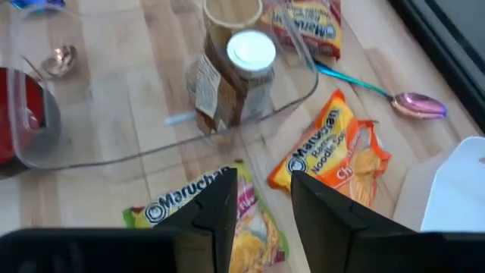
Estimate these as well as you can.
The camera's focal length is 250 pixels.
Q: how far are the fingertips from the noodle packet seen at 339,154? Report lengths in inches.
Roughly 7.2 inches.
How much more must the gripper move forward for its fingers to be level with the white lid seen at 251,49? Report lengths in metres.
Roughly 0.143 metres.
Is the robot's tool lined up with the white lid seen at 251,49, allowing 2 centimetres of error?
No.
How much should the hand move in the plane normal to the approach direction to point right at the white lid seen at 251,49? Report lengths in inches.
0.1 inches left / 2.0 inches up.
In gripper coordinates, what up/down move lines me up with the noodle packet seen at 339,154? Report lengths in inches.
2.2 inches down.
